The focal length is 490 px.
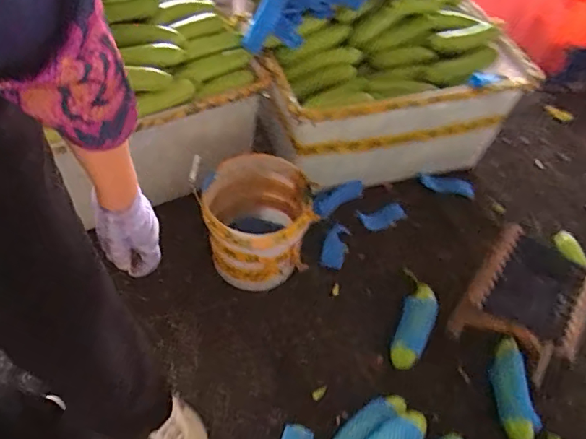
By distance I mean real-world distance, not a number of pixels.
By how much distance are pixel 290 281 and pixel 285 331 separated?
0.451 feet

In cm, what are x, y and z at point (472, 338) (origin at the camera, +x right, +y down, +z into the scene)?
(41.9, 28.0, 118.8)

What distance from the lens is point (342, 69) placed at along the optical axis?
4.268 feet

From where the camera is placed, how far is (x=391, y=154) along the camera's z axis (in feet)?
4.604

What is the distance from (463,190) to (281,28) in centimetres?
67.6

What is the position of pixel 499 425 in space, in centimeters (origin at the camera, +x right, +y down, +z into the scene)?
(42.7, 42.8, 105.8)

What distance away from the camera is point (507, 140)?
1599 mm

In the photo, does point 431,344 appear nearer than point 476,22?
Yes

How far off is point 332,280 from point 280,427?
389 millimetres

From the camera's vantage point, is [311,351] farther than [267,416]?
Yes

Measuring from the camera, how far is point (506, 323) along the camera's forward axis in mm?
1130

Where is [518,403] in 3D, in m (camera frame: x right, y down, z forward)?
(0.472, 0.388, 1.074)

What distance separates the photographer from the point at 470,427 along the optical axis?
105.9 centimetres

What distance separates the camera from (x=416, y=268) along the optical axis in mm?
1305

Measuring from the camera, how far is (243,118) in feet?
4.206

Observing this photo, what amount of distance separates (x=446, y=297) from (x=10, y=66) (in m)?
1.145

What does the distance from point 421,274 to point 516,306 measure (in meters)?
0.246

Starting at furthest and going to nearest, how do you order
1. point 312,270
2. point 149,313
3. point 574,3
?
1. point 574,3
2. point 312,270
3. point 149,313

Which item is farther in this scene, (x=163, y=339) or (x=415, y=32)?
(x=415, y=32)

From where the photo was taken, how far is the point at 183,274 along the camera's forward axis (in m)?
1.199

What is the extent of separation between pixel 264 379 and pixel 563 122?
1.372 meters

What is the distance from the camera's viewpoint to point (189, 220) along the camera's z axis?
1238 mm

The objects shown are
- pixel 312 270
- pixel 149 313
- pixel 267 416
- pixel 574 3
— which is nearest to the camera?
pixel 267 416
